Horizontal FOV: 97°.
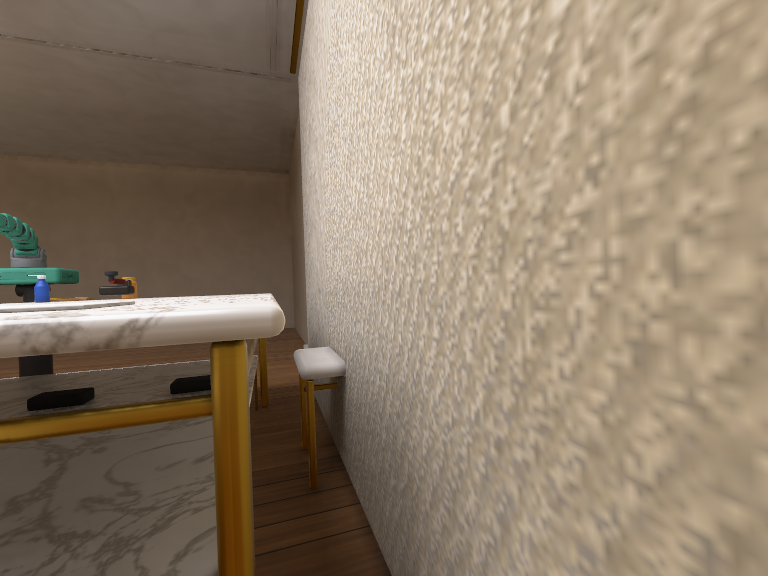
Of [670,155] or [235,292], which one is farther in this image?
[235,292]

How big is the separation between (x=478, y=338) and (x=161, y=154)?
7.24 meters

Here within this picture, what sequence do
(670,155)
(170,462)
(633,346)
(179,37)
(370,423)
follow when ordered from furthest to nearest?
(179,37) → (370,423) → (170,462) → (633,346) → (670,155)

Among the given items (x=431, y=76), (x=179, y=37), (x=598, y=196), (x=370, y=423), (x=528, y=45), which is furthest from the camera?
(x=179, y=37)

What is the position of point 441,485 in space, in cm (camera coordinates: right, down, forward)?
(10.3, 35.4, 61.3)

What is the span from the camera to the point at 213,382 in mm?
488

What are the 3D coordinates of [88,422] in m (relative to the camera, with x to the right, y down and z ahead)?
(-0.384, 0.175, 0.445)

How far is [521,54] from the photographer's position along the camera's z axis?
0.39 meters

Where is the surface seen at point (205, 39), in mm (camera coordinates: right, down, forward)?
(-1727, -2404, 3316)

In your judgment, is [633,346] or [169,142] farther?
[169,142]

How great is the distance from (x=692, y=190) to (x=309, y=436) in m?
1.40

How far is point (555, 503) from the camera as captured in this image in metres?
0.36

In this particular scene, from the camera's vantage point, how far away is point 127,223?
20.730ft

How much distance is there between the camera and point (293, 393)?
264.4 centimetres

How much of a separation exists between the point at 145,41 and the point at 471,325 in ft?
14.59

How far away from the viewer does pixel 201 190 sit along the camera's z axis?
6.71 meters

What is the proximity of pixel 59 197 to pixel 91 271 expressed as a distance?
4.496 ft

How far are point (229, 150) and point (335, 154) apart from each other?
5459 mm

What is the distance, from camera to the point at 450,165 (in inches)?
21.42

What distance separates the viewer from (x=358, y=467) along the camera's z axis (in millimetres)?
1229

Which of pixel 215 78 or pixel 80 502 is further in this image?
pixel 215 78

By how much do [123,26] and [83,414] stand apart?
4188 millimetres

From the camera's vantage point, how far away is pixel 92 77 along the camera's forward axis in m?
3.83
